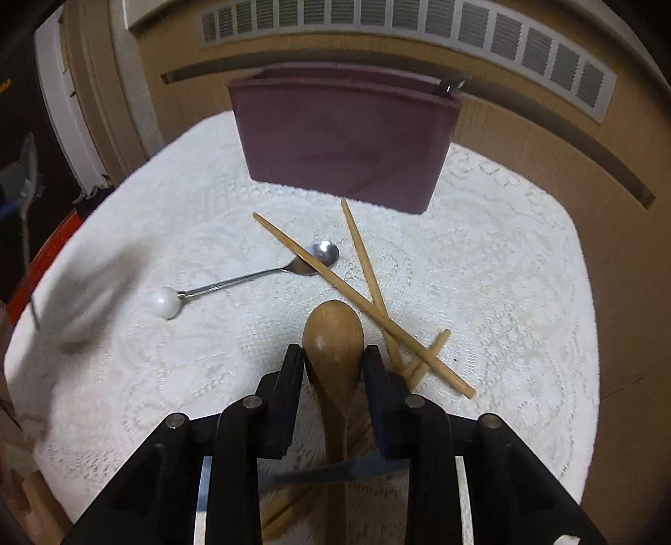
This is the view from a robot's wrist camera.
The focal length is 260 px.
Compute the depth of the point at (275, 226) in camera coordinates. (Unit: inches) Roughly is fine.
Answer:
8 in
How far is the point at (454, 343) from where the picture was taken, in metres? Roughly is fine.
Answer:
0.15 m
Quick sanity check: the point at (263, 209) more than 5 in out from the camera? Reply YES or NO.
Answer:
YES
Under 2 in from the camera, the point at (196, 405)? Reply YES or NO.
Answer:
NO
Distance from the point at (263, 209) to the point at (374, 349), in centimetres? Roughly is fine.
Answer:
16 cm
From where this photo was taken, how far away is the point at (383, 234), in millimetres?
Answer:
200 mm
